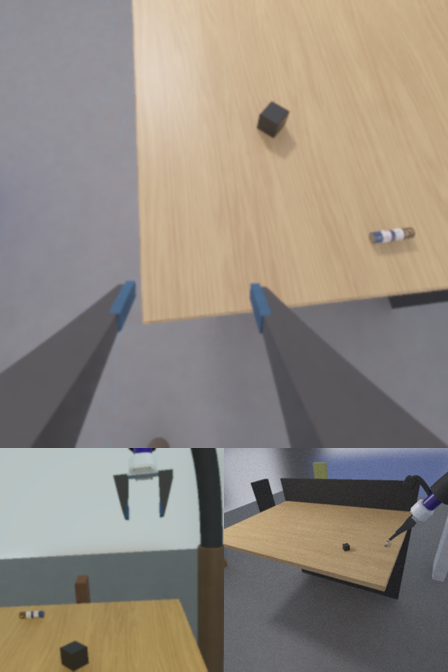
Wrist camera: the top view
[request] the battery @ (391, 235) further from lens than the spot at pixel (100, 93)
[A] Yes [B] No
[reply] B
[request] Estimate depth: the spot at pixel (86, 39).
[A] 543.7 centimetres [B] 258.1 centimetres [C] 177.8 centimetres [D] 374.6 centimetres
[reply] C
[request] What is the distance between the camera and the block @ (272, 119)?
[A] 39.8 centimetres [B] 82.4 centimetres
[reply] A
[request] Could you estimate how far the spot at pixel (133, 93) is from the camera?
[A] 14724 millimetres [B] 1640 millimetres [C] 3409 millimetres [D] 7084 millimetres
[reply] B
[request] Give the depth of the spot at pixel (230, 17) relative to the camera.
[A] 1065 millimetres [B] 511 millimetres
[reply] B
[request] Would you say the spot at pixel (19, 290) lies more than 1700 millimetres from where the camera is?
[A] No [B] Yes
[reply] A
